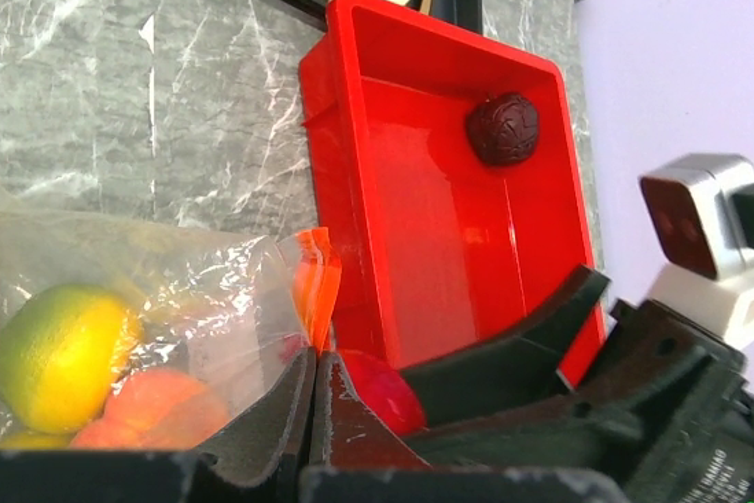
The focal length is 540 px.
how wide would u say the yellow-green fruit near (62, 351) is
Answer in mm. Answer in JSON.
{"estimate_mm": 53}
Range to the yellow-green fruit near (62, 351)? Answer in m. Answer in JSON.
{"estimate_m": 0.24}
